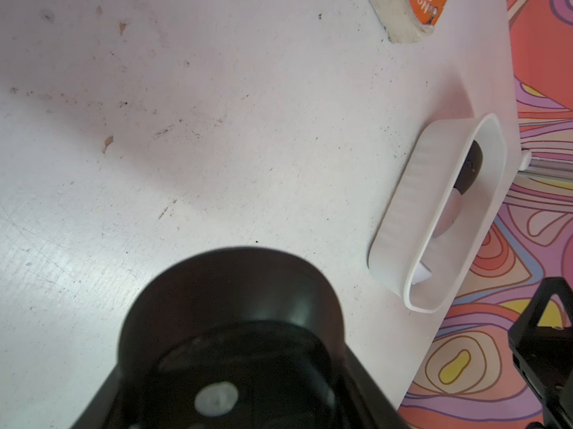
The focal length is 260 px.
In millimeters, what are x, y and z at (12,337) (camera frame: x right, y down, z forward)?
(-168, 71, 145)

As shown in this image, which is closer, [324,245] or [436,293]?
[324,245]

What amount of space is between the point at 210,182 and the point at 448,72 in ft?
1.212

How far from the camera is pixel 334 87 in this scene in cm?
25.6

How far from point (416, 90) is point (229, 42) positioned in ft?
0.860

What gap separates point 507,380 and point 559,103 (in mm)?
561

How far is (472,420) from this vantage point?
67.7 cm

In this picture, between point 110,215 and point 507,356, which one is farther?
point 507,356

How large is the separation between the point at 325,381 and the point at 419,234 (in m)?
0.297

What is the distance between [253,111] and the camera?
208 mm

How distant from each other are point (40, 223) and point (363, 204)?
1.030 ft

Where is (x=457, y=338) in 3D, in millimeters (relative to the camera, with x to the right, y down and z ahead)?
(424, 291, 742)

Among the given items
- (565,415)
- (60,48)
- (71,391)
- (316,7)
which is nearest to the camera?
(60,48)

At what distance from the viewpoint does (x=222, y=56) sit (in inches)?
7.06

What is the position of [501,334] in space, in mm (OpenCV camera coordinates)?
(497, 263, 703)

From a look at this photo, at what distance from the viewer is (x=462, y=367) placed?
2.353 feet

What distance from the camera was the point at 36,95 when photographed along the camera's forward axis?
12.2cm

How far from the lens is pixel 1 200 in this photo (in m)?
0.124

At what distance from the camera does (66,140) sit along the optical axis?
13.5 centimetres

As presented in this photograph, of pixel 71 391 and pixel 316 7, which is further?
pixel 316 7

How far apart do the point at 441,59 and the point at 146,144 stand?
1.258 feet

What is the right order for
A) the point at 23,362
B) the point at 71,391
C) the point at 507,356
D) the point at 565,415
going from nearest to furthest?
the point at 23,362 → the point at 71,391 → the point at 565,415 → the point at 507,356

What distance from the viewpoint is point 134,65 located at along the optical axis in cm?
14.6
